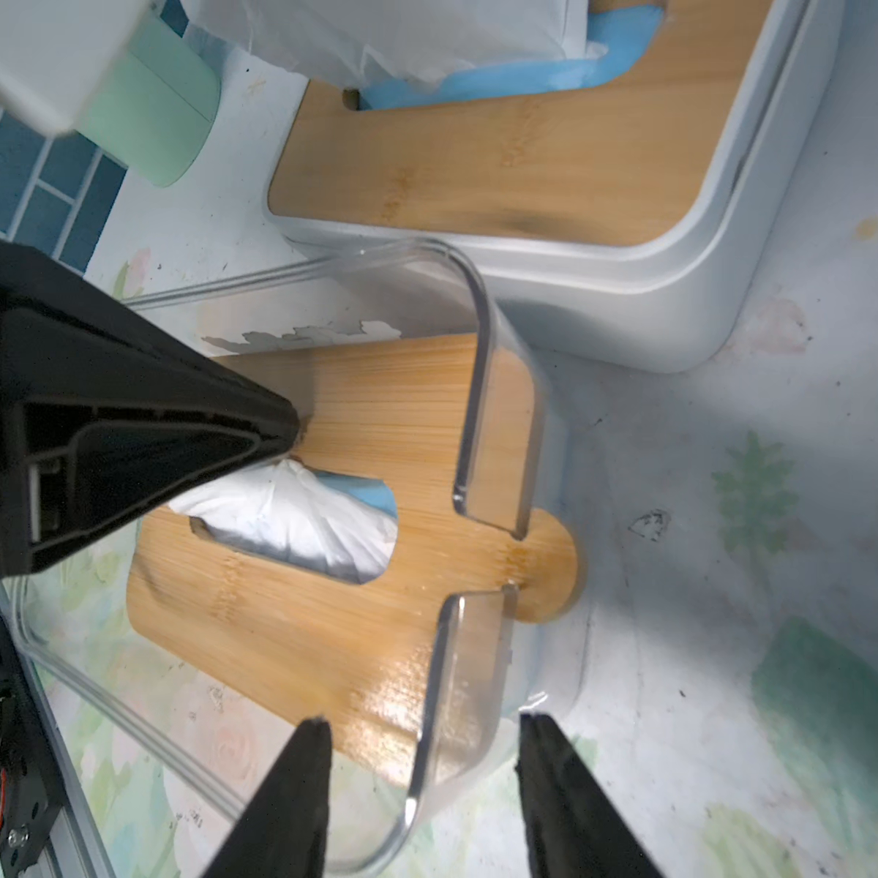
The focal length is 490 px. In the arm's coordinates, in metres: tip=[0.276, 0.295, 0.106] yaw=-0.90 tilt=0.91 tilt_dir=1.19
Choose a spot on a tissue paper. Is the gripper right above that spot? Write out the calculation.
Tissue paper: at (311, 523)
Going straight down, the gripper lands at: (564, 683)
Error right in the image ≈ -0.057 m
Error up in the image ≈ 0.046 m
Image right, in the arm's axes = (cos(yaw), sin(yaw)) = (cos(-0.90), sin(-0.90)) = (0.622, -0.783)
Image up, in the arm's axes = (-sin(yaw), cos(yaw)) = (0.783, 0.622)
Move = error right · image right + error up · image up = -0.057 · (0.622, -0.783) + 0.046 · (0.783, 0.622) = (0.001, 0.073) m
New position = tip + move = (0.276, 0.295) + (0.001, 0.073) = (0.277, 0.368) m
Distance to move = √(0.001² + 0.073²) = 0.073 m
Lined up (within 0.02 m)? 0.073 ≥ 0.02, so no
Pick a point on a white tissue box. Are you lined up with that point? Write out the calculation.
White tissue box: at (656, 304)
Going straight down, the gripper lands at: (564, 683)
Error right in the image ≈ 0.049 m
Error up in the image ≈ 0.095 m
Image right, in the arm's axes = (cos(yaw), sin(yaw)) = (cos(-0.90), sin(-0.90)) = (0.622, -0.783)
Image up, in the arm's axes = (-sin(yaw), cos(yaw)) = (0.783, 0.622)
Move = error right · image right + error up · image up = 0.049 · (0.622, -0.783) + 0.095 · (0.783, 0.622) = (0.105, 0.021) m
New position = tip + move = (0.276, 0.295) + (0.105, 0.021) = (0.381, 0.316) m
Distance to move = √(0.105² + 0.021²) = 0.107 m
Lined up (within 0.02 m)? 0.107 ≥ 0.02, so no
